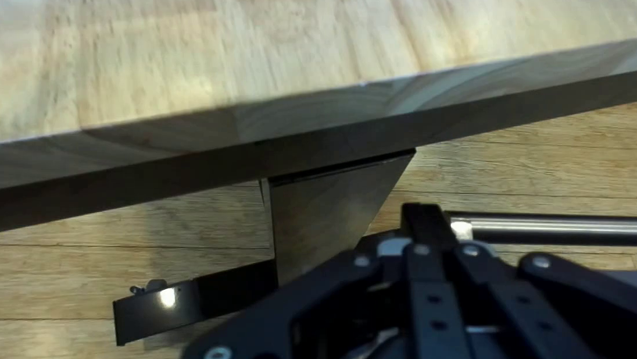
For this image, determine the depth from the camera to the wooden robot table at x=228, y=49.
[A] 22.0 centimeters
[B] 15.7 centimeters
B
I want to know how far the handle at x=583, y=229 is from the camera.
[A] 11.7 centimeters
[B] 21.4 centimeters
B
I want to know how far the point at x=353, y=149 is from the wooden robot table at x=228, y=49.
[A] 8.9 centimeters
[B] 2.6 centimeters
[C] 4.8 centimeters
A
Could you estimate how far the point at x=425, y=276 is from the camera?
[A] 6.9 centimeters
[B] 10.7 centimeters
B
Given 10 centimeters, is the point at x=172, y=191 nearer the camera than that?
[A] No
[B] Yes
A
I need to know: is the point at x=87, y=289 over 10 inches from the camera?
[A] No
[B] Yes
B
